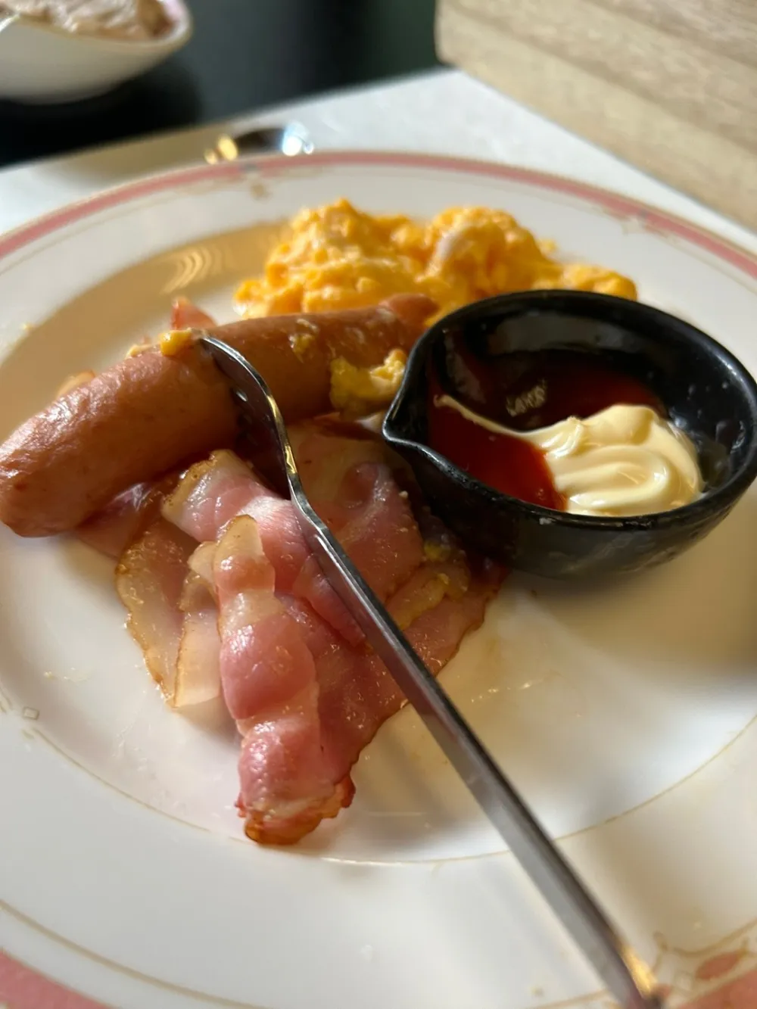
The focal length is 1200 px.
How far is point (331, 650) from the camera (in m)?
0.230
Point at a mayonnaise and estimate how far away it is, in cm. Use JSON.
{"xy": [612, 460], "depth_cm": 25.2}
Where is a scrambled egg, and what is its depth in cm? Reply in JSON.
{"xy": [409, 260], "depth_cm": 31.1}
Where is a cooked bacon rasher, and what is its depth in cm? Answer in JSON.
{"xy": [289, 614], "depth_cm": 23.1}
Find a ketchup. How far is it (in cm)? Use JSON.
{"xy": [525, 411], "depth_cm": 27.3}
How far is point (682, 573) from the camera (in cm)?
25.8
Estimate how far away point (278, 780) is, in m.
0.207
